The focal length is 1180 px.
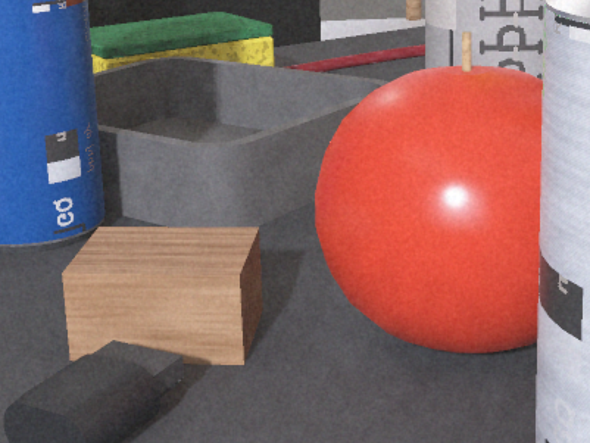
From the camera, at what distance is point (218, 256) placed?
329 millimetres

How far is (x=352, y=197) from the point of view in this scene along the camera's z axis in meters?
0.301

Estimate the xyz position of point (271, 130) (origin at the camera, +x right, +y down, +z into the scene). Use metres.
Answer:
(-0.009, -0.034, 0.434)

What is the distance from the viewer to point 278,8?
3.321 feet

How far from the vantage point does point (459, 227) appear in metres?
0.286

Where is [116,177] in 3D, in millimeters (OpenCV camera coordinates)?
(-68, -17, 444)

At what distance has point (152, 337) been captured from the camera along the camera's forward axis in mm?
325

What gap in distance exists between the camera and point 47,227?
40.8 centimetres

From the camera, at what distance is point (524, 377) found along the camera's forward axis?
0.313 m

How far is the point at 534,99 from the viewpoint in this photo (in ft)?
0.984

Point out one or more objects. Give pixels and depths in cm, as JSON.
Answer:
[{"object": "plug", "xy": [91, 405], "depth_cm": 27.4}, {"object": "tray", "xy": [217, 114], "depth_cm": 56.6}, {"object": "block", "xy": [166, 292], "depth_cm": 32.0}]
